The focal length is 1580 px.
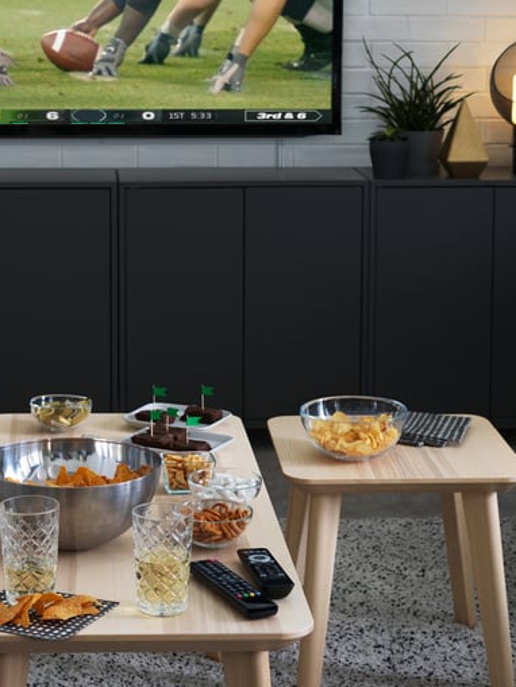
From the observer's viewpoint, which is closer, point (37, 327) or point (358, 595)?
point (358, 595)

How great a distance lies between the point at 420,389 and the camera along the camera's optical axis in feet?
17.3

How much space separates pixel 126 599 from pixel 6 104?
10.9 feet

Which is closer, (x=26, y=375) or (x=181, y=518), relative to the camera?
(x=181, y=518)

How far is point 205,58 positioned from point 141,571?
3.38 m

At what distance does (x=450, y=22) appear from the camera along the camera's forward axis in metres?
5.55

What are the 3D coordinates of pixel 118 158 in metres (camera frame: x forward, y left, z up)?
(5.61, 0.49, 0.65)

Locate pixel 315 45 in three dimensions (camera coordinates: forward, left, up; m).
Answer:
(5.50, -0.20, 1.03)

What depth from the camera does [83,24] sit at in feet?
17.9

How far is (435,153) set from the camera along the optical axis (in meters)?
5.31

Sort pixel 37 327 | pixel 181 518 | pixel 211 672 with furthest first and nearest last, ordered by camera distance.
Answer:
1. pixel 37 327
2. pixel 211 672
3. pixel 181 518

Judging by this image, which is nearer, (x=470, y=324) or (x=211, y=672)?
(x=211, y=672)

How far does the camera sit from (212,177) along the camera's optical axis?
5.28m

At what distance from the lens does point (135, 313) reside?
5217mm

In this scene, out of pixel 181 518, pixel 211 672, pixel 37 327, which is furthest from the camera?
pixel 37 327

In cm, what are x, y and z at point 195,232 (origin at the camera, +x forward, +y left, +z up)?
(519, 21, 36)

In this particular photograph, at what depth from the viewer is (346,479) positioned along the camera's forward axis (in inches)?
123

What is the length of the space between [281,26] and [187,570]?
3413 mm

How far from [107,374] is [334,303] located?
79 centimetres

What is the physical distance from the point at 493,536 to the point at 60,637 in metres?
1.19

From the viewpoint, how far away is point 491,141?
18.6ft

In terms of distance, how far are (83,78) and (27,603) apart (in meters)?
3.39

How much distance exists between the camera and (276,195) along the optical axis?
518 centimetres
